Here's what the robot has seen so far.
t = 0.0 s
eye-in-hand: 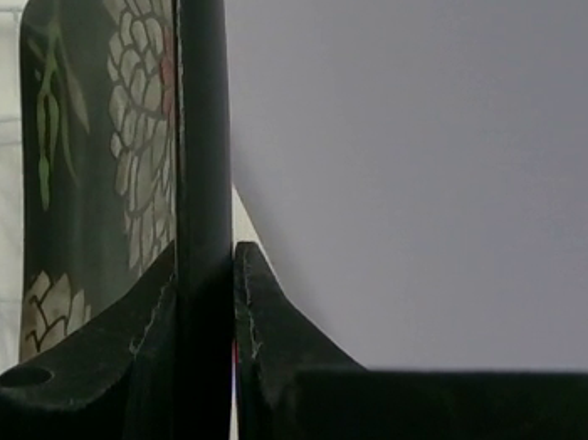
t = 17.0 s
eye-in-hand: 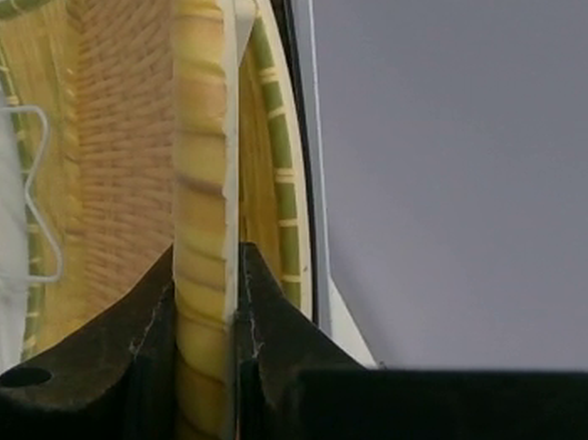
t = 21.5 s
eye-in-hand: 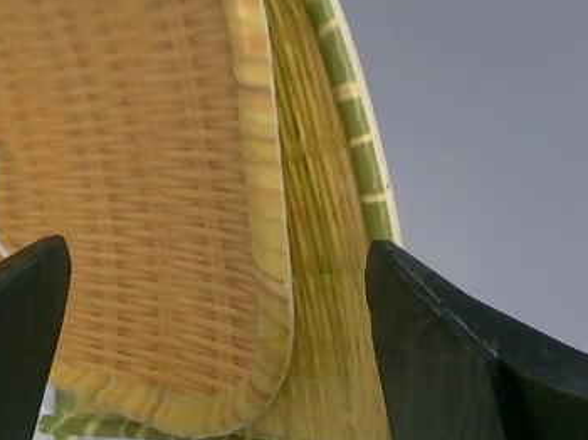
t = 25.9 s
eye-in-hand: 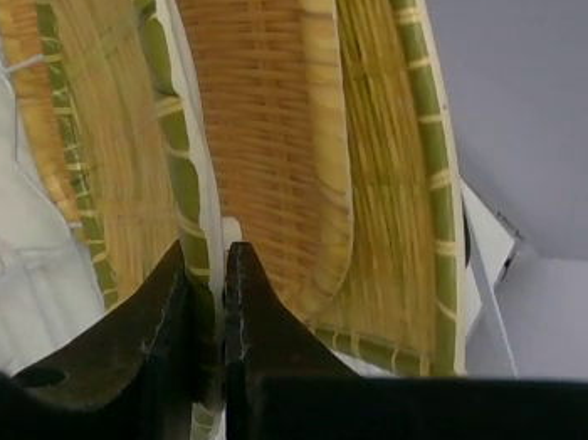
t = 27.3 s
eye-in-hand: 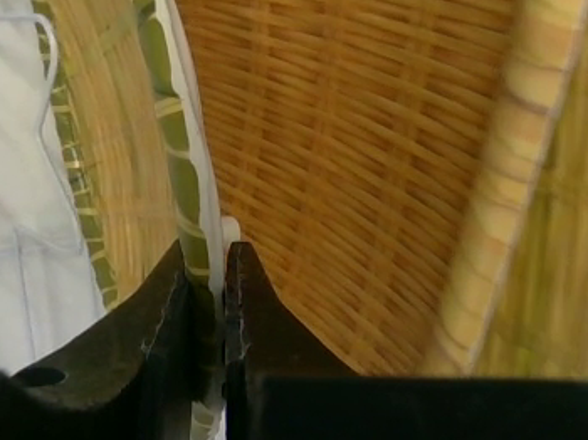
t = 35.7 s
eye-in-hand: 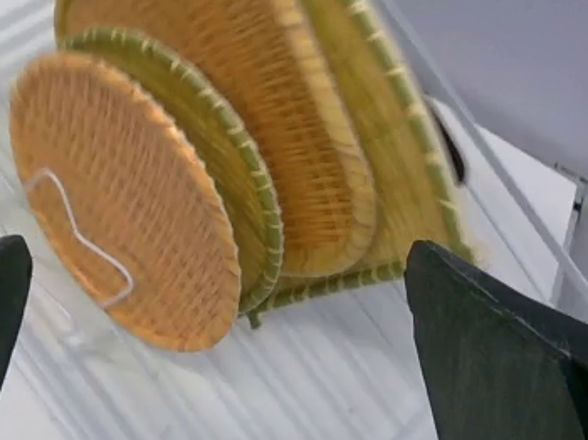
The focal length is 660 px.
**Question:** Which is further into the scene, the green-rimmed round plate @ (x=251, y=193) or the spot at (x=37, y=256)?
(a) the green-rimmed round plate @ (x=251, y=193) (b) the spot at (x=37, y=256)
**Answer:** (b)

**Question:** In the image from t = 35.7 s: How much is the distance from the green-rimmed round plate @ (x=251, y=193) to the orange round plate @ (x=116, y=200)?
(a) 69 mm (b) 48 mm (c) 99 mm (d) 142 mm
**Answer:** (a)

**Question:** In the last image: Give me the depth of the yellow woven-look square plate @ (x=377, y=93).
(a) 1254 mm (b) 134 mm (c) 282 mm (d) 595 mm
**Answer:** (c)

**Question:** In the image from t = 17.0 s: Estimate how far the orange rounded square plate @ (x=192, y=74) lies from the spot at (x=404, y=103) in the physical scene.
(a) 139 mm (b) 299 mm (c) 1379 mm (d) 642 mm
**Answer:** (b)

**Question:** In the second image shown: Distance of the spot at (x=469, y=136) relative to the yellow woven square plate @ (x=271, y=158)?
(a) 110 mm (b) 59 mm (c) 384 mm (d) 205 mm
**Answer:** (d)

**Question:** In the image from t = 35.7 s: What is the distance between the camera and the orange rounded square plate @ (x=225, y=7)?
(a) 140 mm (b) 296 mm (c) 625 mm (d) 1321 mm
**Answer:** (b)

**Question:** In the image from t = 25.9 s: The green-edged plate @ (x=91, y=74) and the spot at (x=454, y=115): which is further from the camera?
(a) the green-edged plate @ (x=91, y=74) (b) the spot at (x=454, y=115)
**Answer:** (b)

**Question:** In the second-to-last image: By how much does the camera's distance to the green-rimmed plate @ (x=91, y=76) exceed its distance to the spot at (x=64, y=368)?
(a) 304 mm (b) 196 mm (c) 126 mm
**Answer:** (c)

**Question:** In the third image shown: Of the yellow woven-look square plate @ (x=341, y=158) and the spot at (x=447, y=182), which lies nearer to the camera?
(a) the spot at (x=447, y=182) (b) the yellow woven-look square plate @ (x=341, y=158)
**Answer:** (b)

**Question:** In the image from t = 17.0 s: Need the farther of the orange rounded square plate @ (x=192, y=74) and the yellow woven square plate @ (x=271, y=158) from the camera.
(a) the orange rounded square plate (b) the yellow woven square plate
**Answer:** (b)

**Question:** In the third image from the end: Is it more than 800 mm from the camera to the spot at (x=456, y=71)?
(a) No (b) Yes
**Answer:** (a)

